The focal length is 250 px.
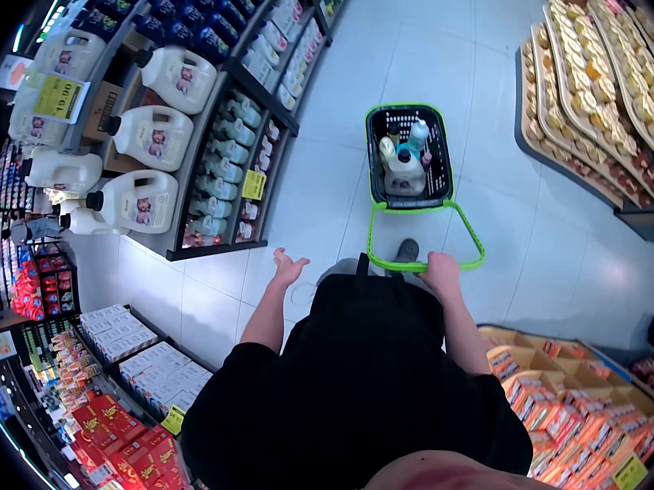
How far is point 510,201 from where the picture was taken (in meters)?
1.31

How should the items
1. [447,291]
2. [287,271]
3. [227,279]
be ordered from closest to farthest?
[447,291] → [287,271] → [227,279]

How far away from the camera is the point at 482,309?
4.612 ft

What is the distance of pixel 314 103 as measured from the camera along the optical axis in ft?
5.18

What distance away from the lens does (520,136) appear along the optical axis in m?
1.21

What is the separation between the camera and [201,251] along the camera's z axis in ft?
3.67

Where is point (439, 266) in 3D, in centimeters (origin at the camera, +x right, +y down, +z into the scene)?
(26.8, 5.1, 55.7)

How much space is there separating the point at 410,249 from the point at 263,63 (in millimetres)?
1304

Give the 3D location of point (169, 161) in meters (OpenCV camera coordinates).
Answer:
(-0.549, -0.288, 0.713)

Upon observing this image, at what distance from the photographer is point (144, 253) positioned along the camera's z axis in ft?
6.71

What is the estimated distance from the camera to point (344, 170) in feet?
5.25

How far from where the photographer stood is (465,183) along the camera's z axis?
138.9 cm

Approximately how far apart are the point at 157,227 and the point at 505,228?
72.61 inches

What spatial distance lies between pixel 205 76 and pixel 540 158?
199.2 cm

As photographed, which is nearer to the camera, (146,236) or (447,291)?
(447,291)

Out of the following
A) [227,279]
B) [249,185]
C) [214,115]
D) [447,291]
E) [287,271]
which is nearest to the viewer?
[447,291]

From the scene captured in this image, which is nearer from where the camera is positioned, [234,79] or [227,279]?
[234,79]

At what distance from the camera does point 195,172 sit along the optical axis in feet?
2.75

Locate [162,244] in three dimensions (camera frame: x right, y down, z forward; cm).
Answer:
(-66.2, -0.3, 85.3)

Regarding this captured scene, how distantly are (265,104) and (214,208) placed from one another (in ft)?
1.95

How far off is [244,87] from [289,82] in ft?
1.28

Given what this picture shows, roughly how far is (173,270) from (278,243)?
113.9 centimetres
